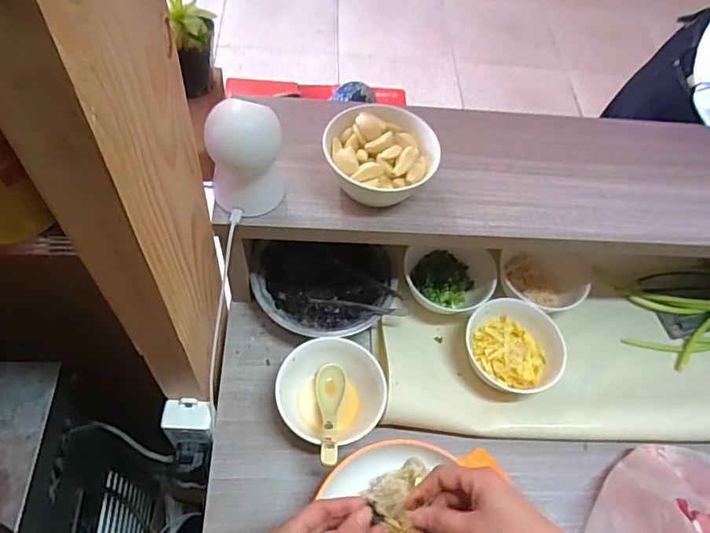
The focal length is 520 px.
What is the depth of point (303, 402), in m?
0.571
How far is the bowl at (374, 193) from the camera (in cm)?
57.6
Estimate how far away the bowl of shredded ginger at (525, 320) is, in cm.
66.2
